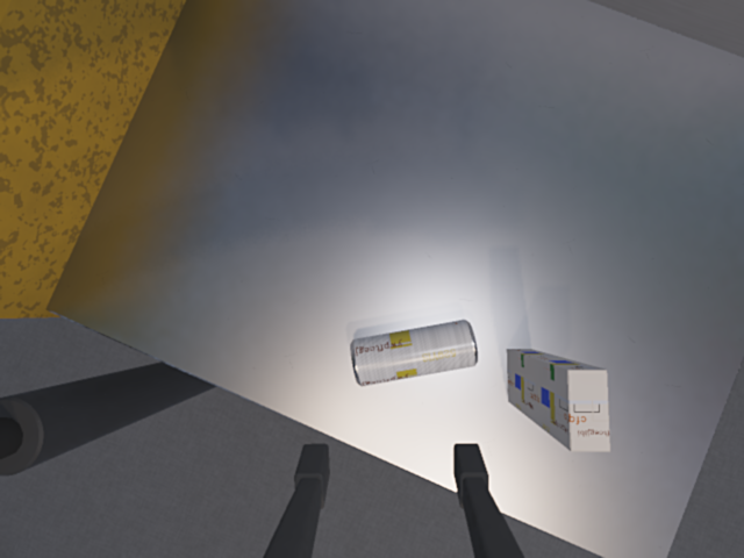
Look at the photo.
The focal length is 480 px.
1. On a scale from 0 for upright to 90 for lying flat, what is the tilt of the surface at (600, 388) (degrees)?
89°.
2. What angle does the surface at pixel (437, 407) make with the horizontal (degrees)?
0°.
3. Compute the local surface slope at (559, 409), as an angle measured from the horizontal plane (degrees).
90°.
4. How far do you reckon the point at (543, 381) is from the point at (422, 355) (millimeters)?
129 millimeters.
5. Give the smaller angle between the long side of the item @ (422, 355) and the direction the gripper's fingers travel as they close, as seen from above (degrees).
9°.
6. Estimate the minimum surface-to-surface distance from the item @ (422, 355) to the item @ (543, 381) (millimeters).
38 millimeters.
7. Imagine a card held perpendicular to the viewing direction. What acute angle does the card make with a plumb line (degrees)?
85°.
